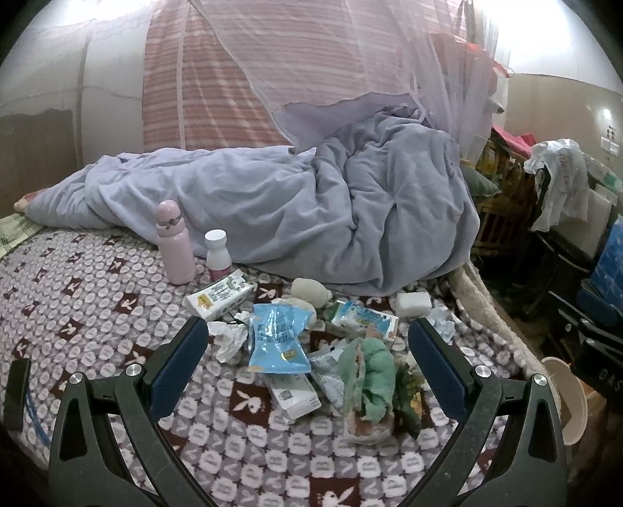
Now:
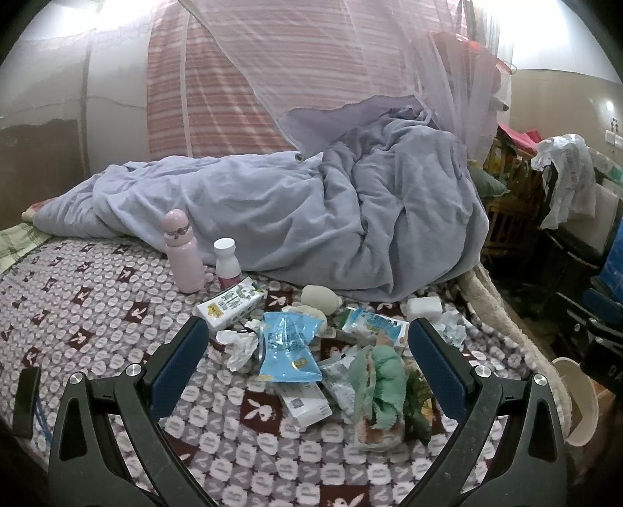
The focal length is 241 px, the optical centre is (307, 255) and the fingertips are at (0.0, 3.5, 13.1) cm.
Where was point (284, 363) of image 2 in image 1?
[274, 355]
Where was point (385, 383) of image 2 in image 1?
[374, 375]
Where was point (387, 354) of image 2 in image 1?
[376, 347]
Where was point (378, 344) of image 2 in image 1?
[368, 337]
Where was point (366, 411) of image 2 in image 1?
[356, 402]
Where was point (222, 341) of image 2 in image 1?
[212, 332]
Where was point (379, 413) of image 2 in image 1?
[368, 405]
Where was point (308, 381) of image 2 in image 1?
[297, 372]
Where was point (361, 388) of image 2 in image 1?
[350, 380]
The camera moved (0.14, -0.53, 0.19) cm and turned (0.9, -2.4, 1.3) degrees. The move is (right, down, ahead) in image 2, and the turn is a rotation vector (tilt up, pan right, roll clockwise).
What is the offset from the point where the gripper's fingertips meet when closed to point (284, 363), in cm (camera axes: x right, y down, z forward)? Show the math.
Same point in image 1: (274, 355)
Lens distortion: small
Corrected for the turn = (274, 355) rotated by (-0.9, 2.4, -1.3) degrees = (286, 360)
Parallax in y = 360 - 363 = -3 px, too small to triangulate
Depth by eye ≈ 27.0 cm
Right of the camera ≈ -2.8 cm
Down from the camera ≈ 13.1 cm
Offset = (right, down, depth) - fingertips = (-2.8, 13.1, 27.0) - (0.0, 3.5, 13.1) = (-2.8, 9.6, 13.9) cm
Between the fingers? no
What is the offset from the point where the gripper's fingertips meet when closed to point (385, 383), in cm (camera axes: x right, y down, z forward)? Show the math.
Same point in image 1: (374, 375)
Lens distortion: too large to triangulate
Depth by eye ≈ 20.2 cm
Right of the camera ≈ 7.6 cm
Down from the camera ≈ 12.5 cm
Offset = (right, down, depth) - fingertips = (7.6, 12.5, 20.2) - (0.0, 3.5, 13.1) = (7.6, 9.0, 7.1) cm
Between the fingers? no
